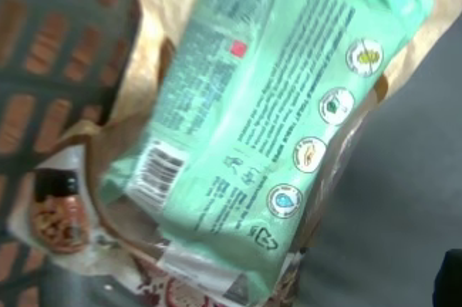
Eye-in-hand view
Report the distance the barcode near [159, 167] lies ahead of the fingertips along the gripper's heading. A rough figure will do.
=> 8 cm more.
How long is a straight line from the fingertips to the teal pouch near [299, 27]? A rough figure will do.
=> Around 10 cm, I'd say.
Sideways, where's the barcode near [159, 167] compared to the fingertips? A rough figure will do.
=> I'd say 2 cm left.
